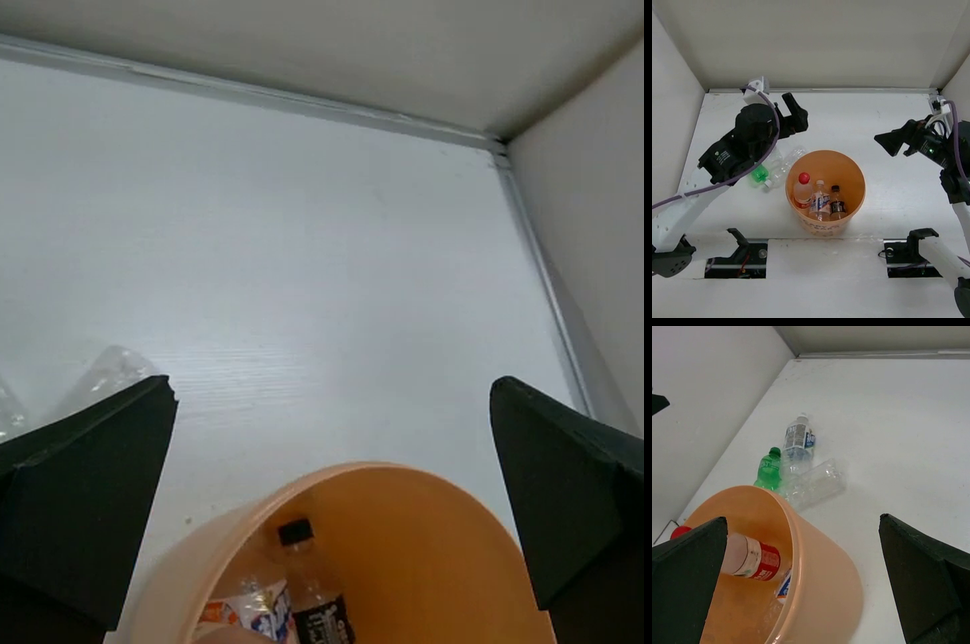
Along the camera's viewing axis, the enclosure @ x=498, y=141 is 91.6 cm out.
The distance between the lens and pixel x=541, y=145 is 88.9 cm.
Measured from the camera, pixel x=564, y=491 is 9.7 cm away.
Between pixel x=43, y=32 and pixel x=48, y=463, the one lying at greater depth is pixel x=43, y=32.
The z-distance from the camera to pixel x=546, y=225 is 87.8 cm.
